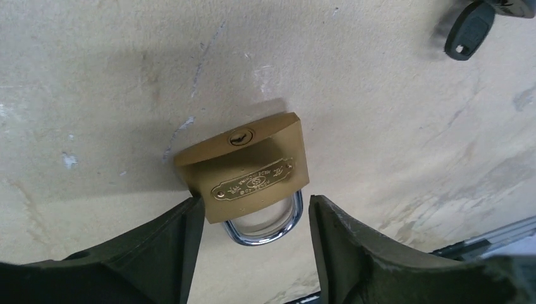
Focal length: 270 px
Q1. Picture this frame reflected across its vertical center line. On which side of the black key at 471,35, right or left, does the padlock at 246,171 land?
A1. right

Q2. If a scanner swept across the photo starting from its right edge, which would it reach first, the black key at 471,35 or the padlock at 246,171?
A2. the black key

